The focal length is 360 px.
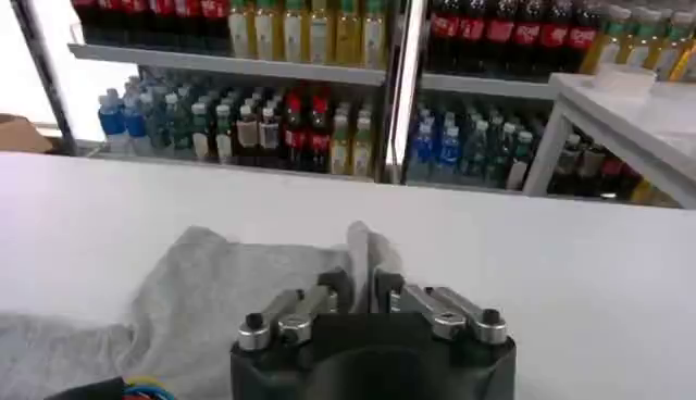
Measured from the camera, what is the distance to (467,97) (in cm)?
103.2

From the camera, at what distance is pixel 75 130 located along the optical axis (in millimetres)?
1110

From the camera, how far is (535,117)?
41.11 inches

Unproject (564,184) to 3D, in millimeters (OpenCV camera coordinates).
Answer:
(647, -68, 1088)

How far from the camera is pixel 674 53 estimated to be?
2.980 ft

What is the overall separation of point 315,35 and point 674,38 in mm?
915

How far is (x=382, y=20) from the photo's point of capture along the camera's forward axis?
89.8 centimetres

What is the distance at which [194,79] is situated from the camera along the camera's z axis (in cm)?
106.4

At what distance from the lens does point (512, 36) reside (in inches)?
35.95

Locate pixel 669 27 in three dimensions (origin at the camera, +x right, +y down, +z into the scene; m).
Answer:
(0.800, -0.451, 0.902)

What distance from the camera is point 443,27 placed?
90.1 cm

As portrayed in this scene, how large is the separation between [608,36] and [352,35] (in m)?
0.654

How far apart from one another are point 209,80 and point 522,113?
936 millimetres

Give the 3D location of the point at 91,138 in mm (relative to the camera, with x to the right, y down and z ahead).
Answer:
(-834, -218, 1139)

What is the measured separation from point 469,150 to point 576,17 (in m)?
0.416

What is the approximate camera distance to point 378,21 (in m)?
0.894
